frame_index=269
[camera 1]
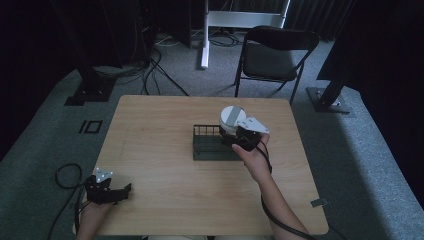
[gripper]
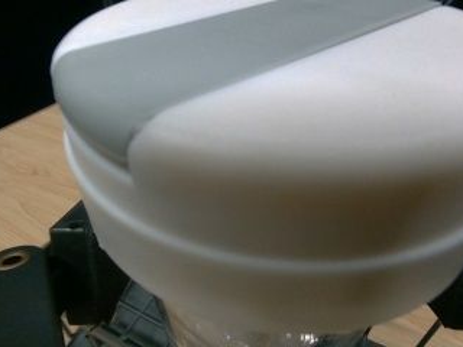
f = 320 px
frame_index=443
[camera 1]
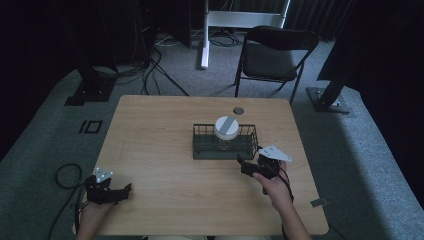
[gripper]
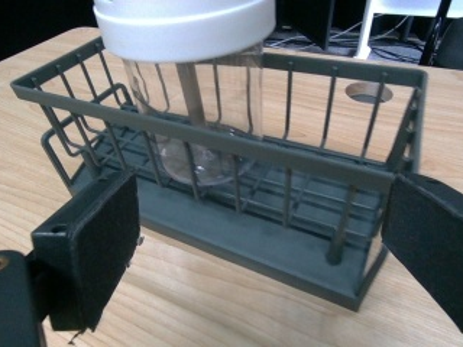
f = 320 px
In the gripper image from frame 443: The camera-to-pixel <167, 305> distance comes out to 18.9 centimeters.
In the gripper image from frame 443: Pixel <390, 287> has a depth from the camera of 18.8 centimeters.
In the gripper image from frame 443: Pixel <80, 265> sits 6.4 centimeters from the camera.
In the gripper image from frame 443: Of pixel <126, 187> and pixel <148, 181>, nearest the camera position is pixel <126, 187>.
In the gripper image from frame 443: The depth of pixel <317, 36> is 155.2 centimeters.
